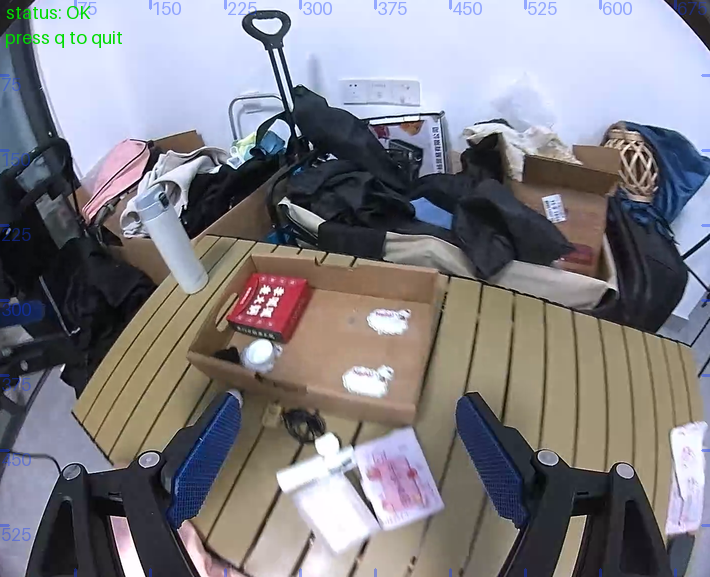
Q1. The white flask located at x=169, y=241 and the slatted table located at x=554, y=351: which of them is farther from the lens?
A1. My answer is the white flask.

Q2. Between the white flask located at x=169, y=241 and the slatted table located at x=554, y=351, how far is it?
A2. Around 66.2 centimeters, point to point.

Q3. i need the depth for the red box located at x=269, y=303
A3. That's 46.7 centimeters.

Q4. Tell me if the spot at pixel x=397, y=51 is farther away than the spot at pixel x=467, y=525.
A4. Yes.

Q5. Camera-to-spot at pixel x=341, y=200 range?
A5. 66.1 centimeters or so.

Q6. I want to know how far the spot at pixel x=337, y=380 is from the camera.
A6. Roughly 40.0 centimeters from the viewpoint.

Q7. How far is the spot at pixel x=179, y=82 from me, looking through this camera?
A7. I'd estimate 95.8 centimeters.

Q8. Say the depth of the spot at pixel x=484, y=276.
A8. I'd say 49.1 centimeters.

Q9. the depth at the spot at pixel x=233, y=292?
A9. That's 47.0 centimeters.

